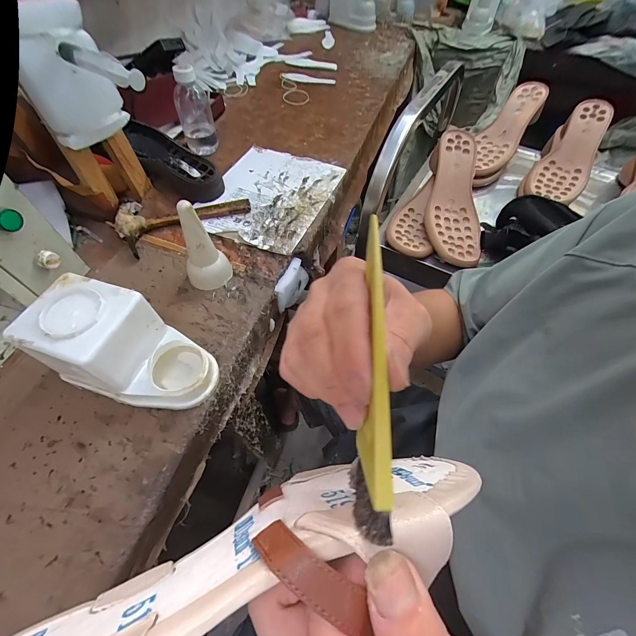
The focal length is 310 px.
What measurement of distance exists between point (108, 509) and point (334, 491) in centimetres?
33.0

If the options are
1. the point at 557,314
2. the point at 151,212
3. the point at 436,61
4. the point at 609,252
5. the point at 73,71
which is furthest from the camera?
the point at 436,61

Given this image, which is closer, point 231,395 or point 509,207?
point 231,395

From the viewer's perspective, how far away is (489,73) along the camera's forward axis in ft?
4.235

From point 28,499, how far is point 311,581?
0.415 metres

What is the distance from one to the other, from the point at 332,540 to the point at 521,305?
0.841ft

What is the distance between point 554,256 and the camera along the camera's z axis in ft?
0.885

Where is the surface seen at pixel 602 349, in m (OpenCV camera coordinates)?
(0.193, 0.022, 0.209)

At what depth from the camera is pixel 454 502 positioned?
0.134 meters

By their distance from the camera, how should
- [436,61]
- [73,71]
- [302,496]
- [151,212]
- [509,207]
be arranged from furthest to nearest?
[436,61] → [151,212] → [509,207] → [73,71] → [302,496]

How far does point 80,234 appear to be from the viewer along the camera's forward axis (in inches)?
22.66

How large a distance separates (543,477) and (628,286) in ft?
0.469

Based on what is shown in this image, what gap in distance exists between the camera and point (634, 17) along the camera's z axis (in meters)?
1.173

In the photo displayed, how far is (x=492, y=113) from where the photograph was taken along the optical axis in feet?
3.894

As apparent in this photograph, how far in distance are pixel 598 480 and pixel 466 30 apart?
1.755m

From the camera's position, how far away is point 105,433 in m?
0.383

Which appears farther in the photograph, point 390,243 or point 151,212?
point 151,212

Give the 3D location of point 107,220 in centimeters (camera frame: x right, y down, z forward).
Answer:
(-39.3, -18.1, 57.6)

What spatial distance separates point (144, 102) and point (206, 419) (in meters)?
0.833

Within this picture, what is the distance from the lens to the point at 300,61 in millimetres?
1086

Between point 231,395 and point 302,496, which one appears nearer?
point 302,496

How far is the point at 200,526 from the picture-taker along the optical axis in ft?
2.945

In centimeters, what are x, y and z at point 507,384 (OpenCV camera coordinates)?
(16.4, 5.8, 26.6)
